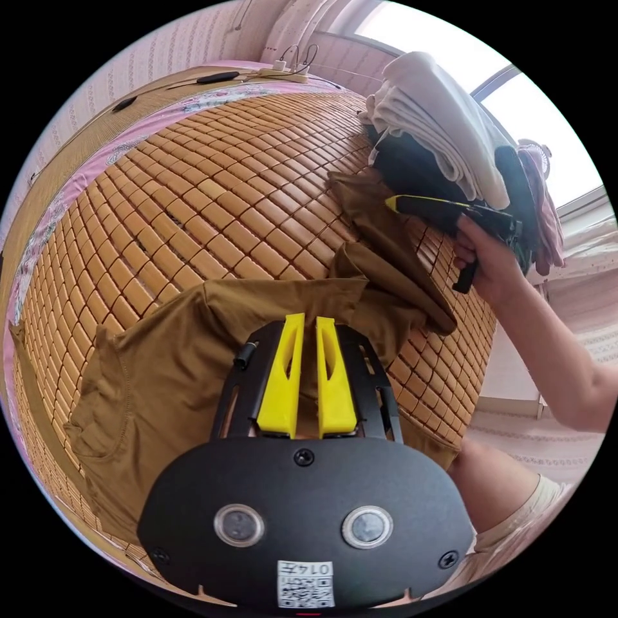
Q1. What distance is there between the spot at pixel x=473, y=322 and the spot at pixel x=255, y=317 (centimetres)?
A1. 52.1

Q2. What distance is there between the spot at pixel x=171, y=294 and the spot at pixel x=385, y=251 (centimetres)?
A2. 32.6

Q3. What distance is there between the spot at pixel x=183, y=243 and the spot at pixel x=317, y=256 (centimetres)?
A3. 19.0

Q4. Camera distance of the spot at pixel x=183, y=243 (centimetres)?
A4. 19.8

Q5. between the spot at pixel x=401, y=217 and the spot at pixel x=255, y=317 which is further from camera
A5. spot at pixel x=401, y=217

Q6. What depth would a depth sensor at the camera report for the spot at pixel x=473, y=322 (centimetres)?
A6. 36.7

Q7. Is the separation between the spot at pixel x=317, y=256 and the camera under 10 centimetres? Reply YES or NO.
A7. NO

